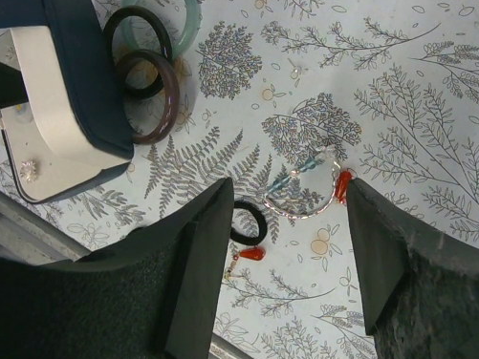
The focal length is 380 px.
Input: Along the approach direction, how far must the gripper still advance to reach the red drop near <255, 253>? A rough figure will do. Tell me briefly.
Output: To be level with the red drop near <255, 253>, the gripper must still advance 4 cm.
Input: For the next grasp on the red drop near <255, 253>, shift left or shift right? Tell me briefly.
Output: Horizontally, the red drop near <255, 253> is offset from the gripper to the left.
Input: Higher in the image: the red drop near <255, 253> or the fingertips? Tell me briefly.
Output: The fingertips are higher in the image.
